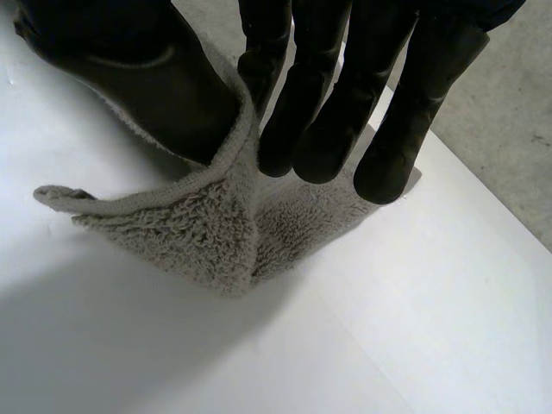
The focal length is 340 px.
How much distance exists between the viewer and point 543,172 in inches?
22.01

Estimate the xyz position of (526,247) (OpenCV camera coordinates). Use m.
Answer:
(0.379, 0.064, 0.503)

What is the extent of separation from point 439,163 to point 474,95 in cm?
14.9

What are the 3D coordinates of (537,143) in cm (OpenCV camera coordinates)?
(43.5, -10.0, 55.2)

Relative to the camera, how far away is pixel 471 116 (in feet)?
1.943

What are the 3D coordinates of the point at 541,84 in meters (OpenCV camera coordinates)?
(0.421, -0.189, 0.528)

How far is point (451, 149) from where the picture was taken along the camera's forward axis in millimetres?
624

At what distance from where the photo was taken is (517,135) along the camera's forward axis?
564 millimetres

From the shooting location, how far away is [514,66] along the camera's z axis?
0.540 m

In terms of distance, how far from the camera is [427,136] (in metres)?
0.599

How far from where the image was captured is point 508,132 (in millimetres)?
570

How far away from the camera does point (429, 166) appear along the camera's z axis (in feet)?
1.693

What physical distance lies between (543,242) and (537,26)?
35.2 centimetres

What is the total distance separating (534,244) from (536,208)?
8.2 centimetres

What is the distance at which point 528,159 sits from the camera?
56.6cm
